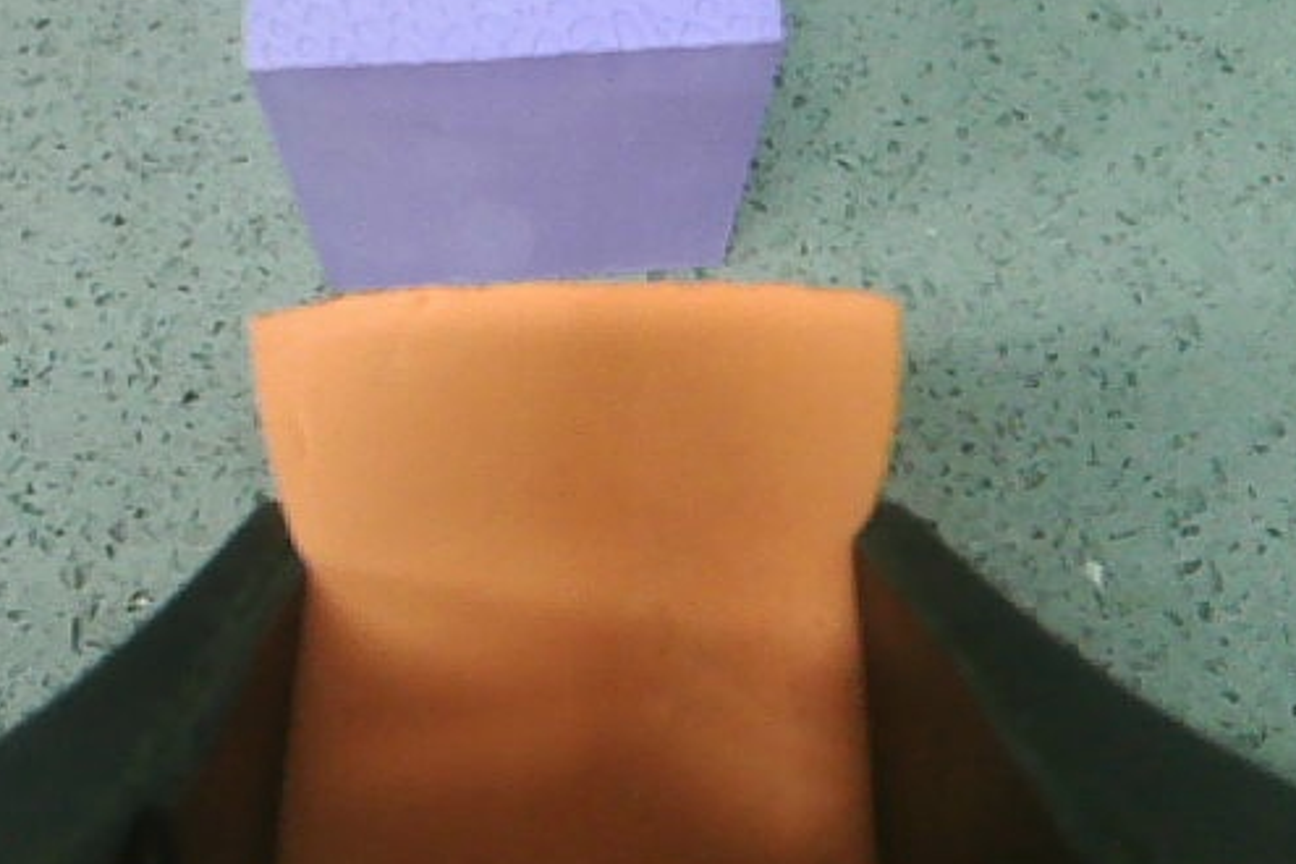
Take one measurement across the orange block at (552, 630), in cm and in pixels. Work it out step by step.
Actual size ≈ 4.5 cm
Edge pixels: (305, 630), (857, 630)
Apparent size = 857 − 305 = 552 px
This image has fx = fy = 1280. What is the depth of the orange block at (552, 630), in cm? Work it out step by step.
Depth = focal length × actual size / apparent size = 1280 × 4.5 / 552 = 10.4 cm
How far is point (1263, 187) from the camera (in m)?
0.20
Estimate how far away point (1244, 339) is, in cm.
19.3
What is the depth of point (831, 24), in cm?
21.6
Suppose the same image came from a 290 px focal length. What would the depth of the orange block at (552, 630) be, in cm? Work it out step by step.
Depth = focal length × actual size / apparent size = 290 × 4.5 / 552 = 2.4 cm
